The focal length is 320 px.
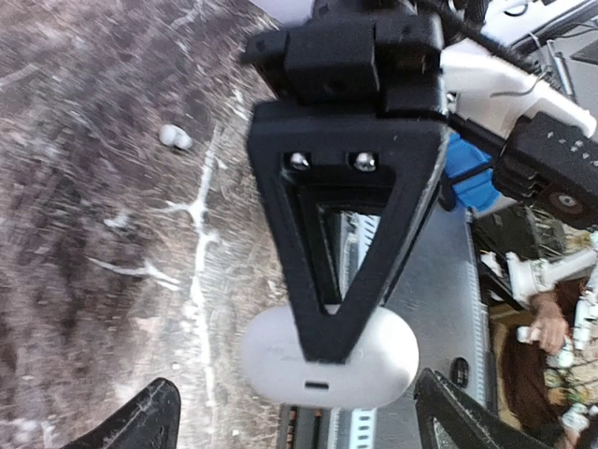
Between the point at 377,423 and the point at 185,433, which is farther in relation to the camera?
the point at 377,423

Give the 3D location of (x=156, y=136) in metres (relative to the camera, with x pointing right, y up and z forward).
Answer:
(-0.120, 0.080, 0.261)

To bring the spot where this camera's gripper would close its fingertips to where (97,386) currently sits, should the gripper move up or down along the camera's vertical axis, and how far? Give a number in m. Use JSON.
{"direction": "down", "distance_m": 0.051}

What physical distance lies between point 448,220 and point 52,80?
68.2 centimetres

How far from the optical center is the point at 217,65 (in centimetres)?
34.4

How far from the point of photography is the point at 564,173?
0.08 metres

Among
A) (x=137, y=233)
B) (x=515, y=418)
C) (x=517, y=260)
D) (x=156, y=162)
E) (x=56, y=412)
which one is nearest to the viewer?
(x=56, y=412)

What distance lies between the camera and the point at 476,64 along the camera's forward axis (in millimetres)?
91

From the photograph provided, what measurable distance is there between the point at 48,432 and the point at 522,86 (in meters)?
0.30

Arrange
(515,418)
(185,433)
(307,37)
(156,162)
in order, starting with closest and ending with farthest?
1. (307,37)
2. (185,433)
3. (156,162)
4. (515,418)

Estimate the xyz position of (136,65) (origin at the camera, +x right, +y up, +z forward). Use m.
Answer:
(-0.155, 0.162, 0.270)

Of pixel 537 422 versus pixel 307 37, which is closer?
pixel 307 37

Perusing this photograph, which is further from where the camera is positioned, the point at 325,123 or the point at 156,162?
the point at 156,162

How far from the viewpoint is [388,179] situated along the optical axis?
95 mm

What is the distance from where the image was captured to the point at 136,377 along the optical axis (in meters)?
0.18

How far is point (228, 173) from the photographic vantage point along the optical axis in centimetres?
30.0

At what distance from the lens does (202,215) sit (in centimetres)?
26.6

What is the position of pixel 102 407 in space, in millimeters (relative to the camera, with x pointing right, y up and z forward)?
(-124, -118, 161)

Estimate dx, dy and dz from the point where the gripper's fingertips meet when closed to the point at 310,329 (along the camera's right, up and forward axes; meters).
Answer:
(0.004, 0.022, 0.005)

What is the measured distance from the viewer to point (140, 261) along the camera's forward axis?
21.8 cm

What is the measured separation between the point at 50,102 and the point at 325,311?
26.8cm

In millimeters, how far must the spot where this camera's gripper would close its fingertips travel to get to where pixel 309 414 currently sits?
206

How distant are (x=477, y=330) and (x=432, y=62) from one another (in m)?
0.64

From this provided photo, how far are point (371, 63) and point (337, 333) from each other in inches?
3.09

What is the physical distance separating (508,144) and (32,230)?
0.27 metres

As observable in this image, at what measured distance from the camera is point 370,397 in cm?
9.9

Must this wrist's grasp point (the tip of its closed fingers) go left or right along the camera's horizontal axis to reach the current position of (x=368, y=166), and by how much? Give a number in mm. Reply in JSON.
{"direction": "right", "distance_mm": 20}
